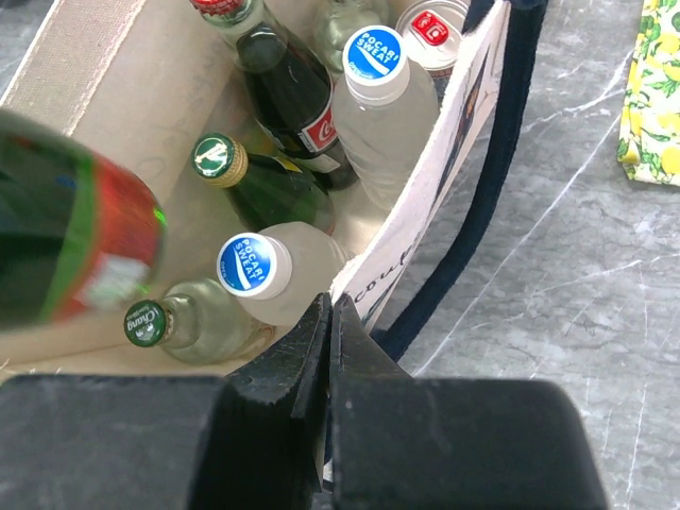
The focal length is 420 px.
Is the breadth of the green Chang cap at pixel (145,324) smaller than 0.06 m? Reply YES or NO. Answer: YES
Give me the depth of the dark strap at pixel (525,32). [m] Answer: 0.156 m
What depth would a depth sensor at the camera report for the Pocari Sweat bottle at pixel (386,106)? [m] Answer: 0.208 m
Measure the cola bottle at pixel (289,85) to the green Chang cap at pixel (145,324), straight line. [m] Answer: 0.158 m
